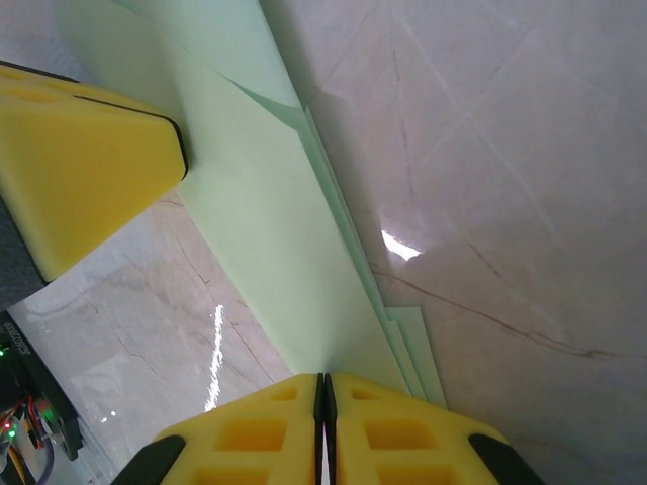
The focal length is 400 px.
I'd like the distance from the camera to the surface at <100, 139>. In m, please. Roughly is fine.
0.08 metres.
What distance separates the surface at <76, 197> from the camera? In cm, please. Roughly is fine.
Around 8 centimetres.
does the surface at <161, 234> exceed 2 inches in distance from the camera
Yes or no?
Yes.
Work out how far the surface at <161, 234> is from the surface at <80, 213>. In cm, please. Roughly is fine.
Estimated: 5 centimetres.
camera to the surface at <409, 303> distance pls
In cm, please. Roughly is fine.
Roughly 7 centimetres from the viewpoint.
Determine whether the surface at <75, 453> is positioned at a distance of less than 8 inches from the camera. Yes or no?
No.
